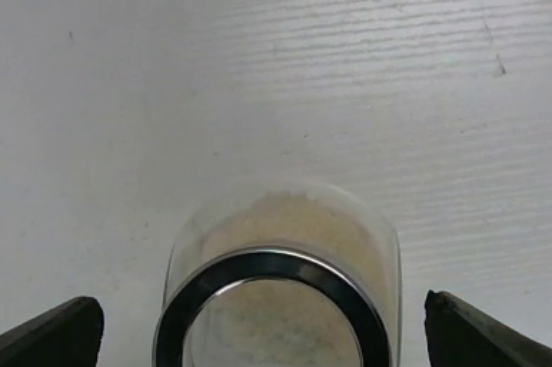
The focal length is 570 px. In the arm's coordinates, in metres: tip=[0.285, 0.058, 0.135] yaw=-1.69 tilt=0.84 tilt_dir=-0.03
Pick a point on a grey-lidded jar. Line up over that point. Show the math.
Grey-lidded jar: at (276, 356)
Spot straight below the gripper: (296, 264)
Gap right in the image ≈ -0.010 m
Gap up in the image ≈ -0.043 m
Image right, in the arm's axes = (cos(yaw), sin(yaw)) = (cos(-1.69), sin(-1.69)) = (-0.119, -0.993)
Image up, in the arm's axes = (-sin(yaw), cos(yaw)) = (0.993, -0.119)
Move = gap right * image right + gap up * image up = -0.010 * (-0.119, -0.993) + (-0.043) * (0.993, -0.119) = (-0.042, 0.015) m
New position = tip + move = (0.285, 0.058) + (-0.042, 0.015) = (0.243, 0.073) m
Length of the move = sqrt((-0.042)^2 + 0.015^2) = 0.045 m
Lined up already (within 0.02 m)? 0.045 >= 0.02, so no
